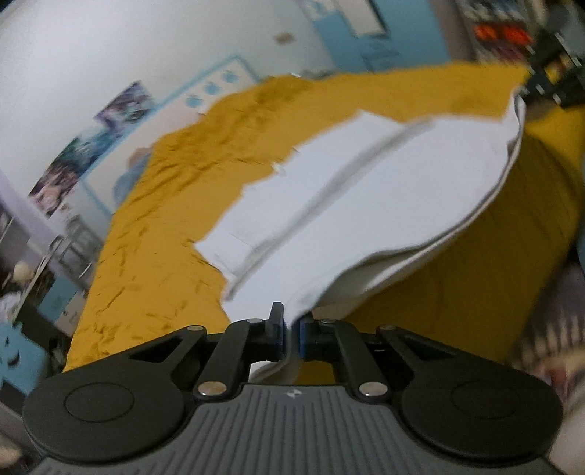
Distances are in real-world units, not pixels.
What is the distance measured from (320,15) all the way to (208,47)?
1019 mm

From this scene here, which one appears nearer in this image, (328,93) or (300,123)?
(300,123)

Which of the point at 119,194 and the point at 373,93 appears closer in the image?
the point at 373,93

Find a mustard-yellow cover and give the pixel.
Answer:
(152, 227)

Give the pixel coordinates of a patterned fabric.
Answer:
[549, 329]

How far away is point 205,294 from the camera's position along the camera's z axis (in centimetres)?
43.9

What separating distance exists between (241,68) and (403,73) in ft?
4.98

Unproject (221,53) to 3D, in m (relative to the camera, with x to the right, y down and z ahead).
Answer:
(-0.562, -1.468, 1.762)

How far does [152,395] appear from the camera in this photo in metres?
0.05

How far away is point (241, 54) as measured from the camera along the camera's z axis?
182.5cm

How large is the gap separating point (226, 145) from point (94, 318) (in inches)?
37.17

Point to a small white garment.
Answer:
[366,189]

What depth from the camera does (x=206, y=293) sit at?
1.438 feet

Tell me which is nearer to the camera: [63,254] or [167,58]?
[63,254]

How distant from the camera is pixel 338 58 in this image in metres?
2.13

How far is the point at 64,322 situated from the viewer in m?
1.48

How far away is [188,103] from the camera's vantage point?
177.4cm

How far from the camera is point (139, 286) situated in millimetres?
613

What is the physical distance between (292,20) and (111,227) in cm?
220.4

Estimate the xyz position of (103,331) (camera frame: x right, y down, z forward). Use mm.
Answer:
(-476, 233, 536)
